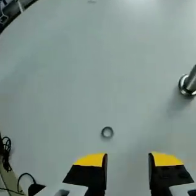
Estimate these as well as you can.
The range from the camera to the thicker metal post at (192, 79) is 12.6 cm.
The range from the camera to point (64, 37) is 31.1 cm.
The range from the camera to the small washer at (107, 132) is 18.9 cm.
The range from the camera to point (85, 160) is 9.5 cm.
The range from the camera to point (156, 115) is 17.3 cm.
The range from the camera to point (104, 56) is 24.3 cm.
